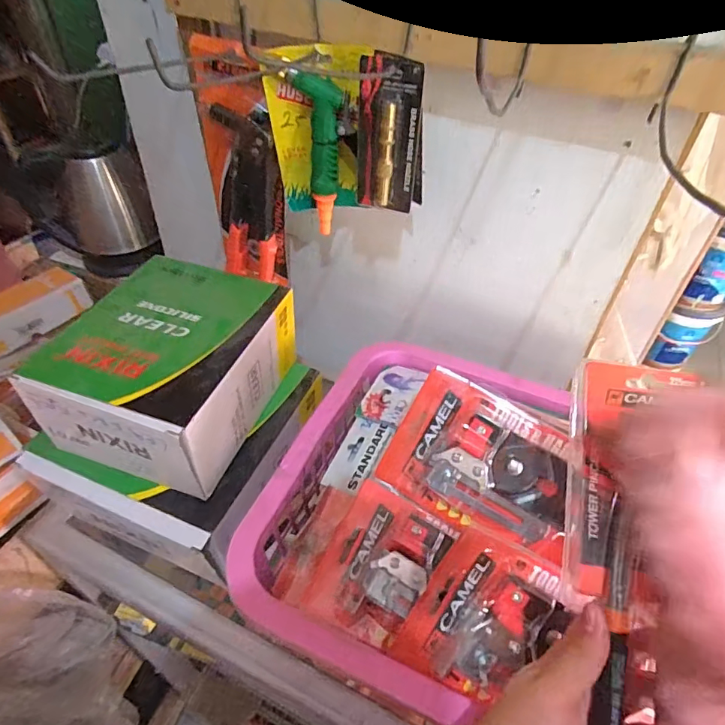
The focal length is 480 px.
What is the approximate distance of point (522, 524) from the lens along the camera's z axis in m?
0.364

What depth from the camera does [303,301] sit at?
73.4cm

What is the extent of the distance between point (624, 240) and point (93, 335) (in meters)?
0.505

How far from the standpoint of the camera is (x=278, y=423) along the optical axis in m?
0.482

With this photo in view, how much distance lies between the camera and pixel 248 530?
377 millimetres

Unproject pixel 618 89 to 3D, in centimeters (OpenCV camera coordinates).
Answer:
(20.2, -21.5, 38.0)

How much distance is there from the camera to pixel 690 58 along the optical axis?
0.348 m

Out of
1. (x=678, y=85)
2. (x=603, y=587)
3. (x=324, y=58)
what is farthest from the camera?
(x=324, y=58)

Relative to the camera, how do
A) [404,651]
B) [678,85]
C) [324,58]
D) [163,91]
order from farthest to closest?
[163,91] > [324,58] > [678,85] > [404,651]

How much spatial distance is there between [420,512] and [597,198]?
0.347 m

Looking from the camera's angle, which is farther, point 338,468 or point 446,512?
point 338,468

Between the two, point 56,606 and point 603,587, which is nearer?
point 603,587

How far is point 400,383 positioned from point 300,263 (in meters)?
0.291

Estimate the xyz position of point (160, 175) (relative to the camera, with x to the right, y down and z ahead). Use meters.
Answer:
(-0.322, -0.299, 0.771)

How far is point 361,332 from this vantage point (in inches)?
27.30

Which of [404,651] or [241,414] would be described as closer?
[404,651]

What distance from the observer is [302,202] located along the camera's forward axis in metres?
0.581

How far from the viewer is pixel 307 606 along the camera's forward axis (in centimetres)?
34.4

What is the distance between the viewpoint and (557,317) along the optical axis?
1.863ft

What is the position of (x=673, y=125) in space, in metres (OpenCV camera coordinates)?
(0.263, -0.200, 0.408)

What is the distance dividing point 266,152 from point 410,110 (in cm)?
18.3

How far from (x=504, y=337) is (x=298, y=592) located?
0.404m

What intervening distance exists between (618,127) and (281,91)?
0.325 metres
